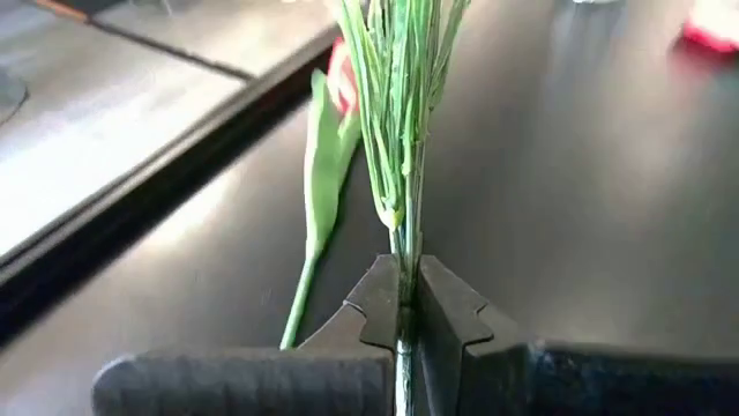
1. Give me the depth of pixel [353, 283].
about 6.6 inches
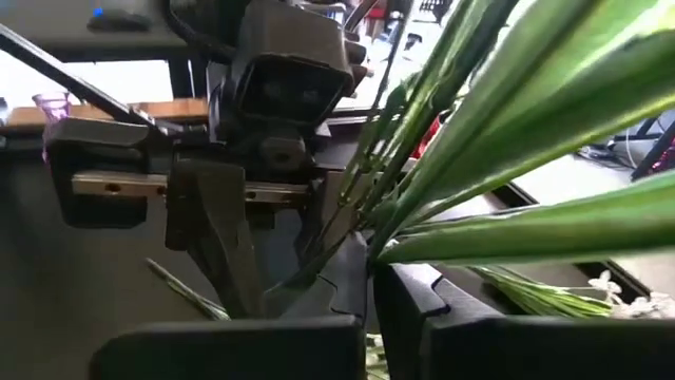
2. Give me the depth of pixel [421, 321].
about 2.4 inches
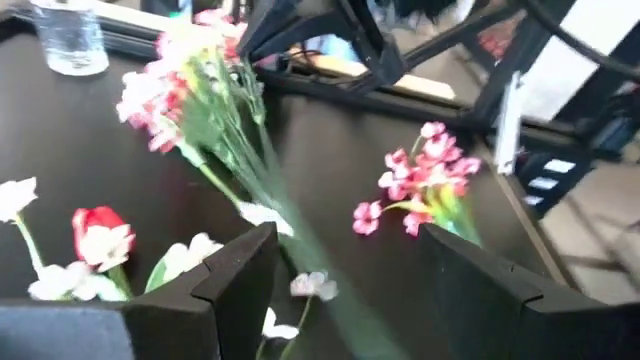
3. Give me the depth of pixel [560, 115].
about 86.3 inches
